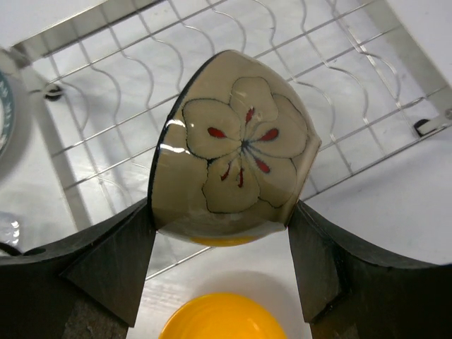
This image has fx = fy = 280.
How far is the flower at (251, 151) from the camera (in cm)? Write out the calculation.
Physical size ≈ 5.1 cm
Edge pixels: (231, 89), (269, 203)
Size in pixels = sqrt((269 - 231)^2 + (203 - 89)^2) = 120 px
Distance = focal length * physical size / size in pixels = 280 * 5.1 / 120 = 11.9 cm
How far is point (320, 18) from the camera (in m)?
0.354
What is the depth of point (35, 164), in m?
0.340
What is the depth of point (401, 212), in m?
0.305
